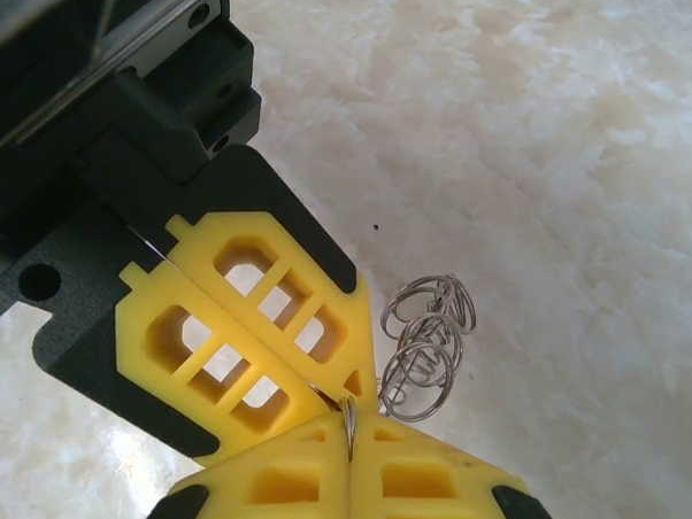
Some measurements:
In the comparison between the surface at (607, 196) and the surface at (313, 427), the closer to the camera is the surface at (313, 427).
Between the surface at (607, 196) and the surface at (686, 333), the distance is 10 cm.
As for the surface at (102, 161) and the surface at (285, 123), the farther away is the surface at (285, 123).
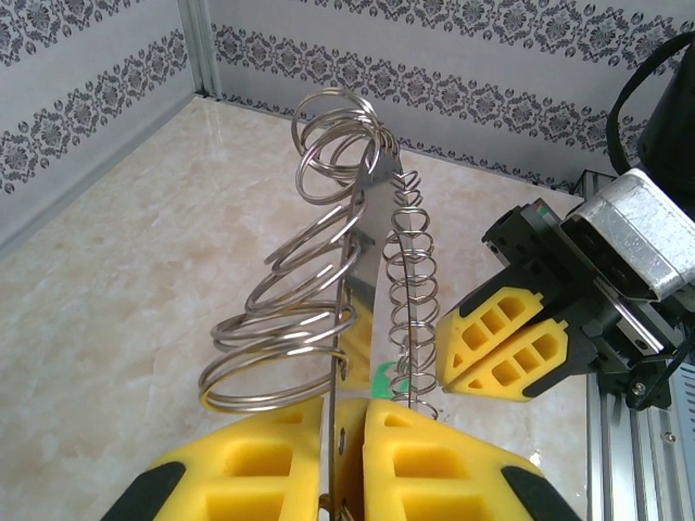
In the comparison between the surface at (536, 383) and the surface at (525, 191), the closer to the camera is the surface at (536, 383).
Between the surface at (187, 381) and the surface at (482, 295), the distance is 34 cm.
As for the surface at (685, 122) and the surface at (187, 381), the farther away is the surface at (187, 381).
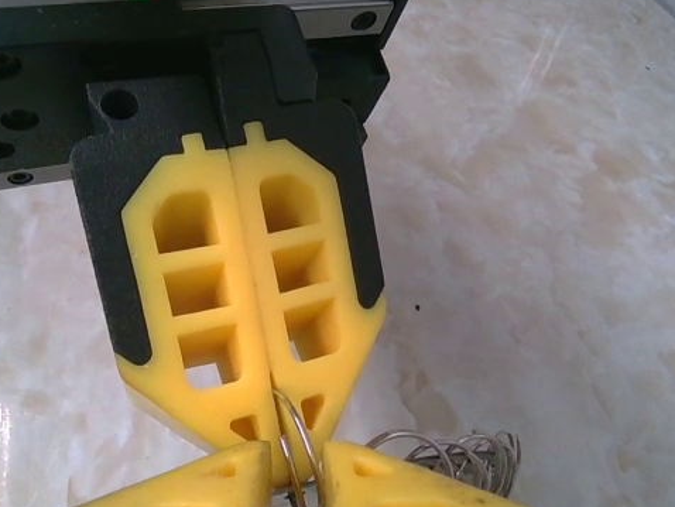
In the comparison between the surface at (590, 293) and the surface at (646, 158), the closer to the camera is the surface at (590, 293).
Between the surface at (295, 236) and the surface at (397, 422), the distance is 23 cm.
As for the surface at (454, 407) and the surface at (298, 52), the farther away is the surface at (454, 407).
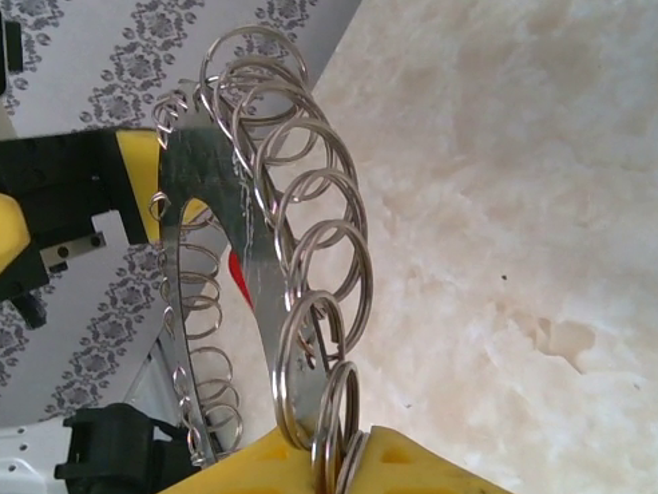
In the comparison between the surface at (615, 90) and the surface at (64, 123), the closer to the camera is the surface at (615, 90).
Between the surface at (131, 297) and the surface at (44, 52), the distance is 35 cm.
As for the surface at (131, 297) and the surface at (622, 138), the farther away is the surface at (131, 297).
